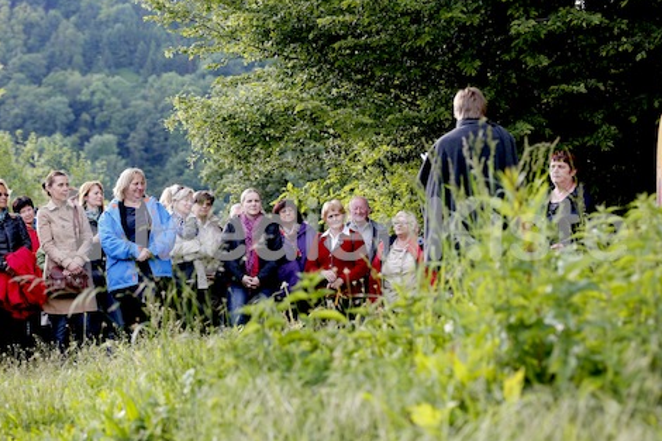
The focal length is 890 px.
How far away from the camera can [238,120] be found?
54.7 ft

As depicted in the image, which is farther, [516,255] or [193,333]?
[193,333]

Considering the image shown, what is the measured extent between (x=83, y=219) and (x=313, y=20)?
21.7 feet

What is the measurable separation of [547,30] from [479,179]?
969 centimetres

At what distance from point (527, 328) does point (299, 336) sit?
1.24 meters

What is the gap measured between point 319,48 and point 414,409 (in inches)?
509

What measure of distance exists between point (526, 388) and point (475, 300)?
60cm

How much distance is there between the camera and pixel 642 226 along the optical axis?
3.92 meters

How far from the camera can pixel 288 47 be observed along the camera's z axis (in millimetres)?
15543

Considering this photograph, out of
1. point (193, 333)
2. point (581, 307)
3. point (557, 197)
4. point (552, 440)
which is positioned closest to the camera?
point (552, 440)

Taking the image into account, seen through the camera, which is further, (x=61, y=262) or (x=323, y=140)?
(x=323, y=140)

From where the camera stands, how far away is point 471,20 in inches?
527

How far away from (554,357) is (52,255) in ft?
24.5

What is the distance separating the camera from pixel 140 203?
9280mm

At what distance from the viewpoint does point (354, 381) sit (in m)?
3.70

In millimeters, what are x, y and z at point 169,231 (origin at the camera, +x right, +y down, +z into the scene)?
(-1701, 119, 9361)

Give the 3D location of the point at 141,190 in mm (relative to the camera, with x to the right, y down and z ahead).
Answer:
(-1951, -304, 9149)

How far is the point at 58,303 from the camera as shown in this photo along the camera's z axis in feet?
32.0

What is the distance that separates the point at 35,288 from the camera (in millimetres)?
9723

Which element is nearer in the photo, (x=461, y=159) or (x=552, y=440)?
(x=552, y=440)

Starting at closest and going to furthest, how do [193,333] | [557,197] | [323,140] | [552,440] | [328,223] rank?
[552,440] → [193,333] → [557,197] → [328,223] → [323,140]

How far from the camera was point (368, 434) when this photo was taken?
3487mm

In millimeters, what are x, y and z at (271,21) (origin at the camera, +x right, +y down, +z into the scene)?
(-1012, -3356, 15048)
